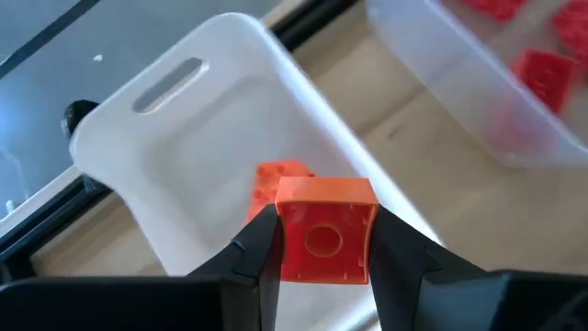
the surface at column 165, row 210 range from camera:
23.3 centimetres
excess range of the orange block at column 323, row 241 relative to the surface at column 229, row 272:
3.1 centimetres
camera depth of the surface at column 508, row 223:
20.6 centimetres
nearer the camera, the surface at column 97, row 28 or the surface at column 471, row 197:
the surface at column 471, row 197
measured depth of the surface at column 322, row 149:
23.3 centimetres
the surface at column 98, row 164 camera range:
19.1 centimetres
